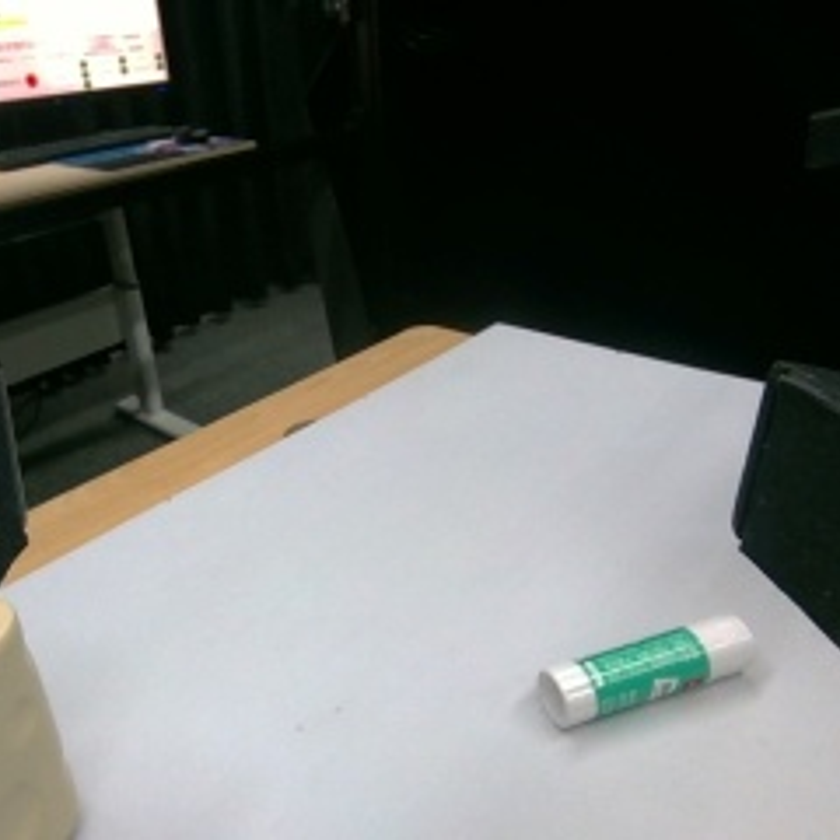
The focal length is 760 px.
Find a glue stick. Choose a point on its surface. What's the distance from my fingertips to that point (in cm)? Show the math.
Where the fingertips would meet: at (355, 387), depth ~ 10.8 cm
Glue stick: at (645, 670), depth ~ 32.7 cm
Forward = object depth - fingertip depth = 32.7 - 10.8 = 21.9 cm
Right of the fingertips ~ 13.5 cm
Down from the fingertips ~ 11.3 cm
Total distance = sqrt(forward**2 + right**2 + down**2) = sqrt(21.9**2 + 13.5**2 + 11.3**2) = 28.1 cm
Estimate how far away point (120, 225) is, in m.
1.810
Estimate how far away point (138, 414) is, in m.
2.020
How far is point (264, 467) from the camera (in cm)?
55.1
